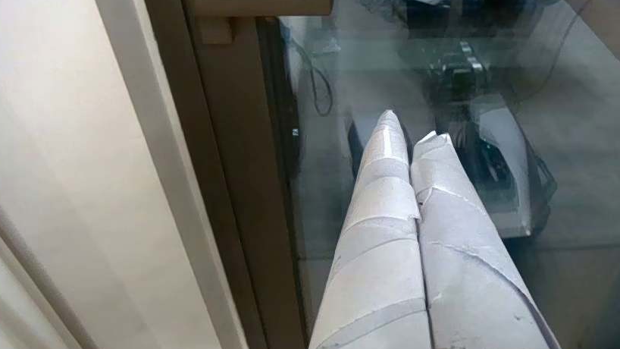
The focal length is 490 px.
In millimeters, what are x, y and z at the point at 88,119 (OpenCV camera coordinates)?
(-177, -44, 420)

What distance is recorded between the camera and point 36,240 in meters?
0.50

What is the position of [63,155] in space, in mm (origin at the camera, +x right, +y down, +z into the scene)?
(-205, -16, 438)

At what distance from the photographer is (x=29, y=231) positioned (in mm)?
488

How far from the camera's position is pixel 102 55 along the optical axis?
0.39 meters

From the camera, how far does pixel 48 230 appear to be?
1.605 feet

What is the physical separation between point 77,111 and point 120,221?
125mm

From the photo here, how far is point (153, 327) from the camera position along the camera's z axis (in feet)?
2.00

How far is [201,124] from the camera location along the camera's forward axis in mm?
539

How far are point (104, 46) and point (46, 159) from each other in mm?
121

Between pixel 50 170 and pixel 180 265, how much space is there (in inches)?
6.47

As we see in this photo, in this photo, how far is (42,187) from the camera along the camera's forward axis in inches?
17.96

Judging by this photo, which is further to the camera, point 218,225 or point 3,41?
point 218,225

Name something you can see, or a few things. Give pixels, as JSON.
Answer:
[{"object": "glass", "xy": [562, 139]}]

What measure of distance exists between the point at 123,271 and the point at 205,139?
0.536 ft

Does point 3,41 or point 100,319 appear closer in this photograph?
point 3,41

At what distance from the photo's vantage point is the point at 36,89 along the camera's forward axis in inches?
15.61
